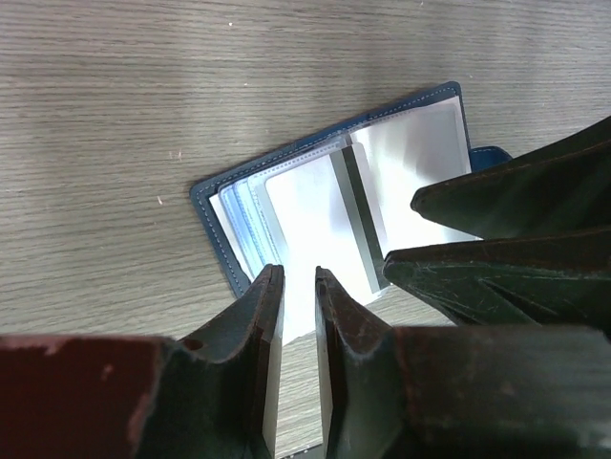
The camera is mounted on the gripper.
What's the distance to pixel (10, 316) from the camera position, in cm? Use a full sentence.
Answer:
The estimated depth of pixel (10, 316) from the camera is 15.9 centimetres.
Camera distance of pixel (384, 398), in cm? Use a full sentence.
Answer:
The camera's distance to pixel (384, 398) comes out to 4.1 centimetres.
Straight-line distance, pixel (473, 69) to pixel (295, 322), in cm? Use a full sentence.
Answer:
As the crow flies, pixel (473, 69) to pixel (295, 322) is 18.2 centimetres.
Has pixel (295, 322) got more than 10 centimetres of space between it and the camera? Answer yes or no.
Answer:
Yes.
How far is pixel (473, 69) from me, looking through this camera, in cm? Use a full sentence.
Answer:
Pixel (473, 69) appears at a camera distance of 22.2 centimetres.
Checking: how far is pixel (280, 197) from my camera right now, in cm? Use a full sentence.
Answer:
Pixel (280, 197) appears at a camera distance of 18.5 centimetres.
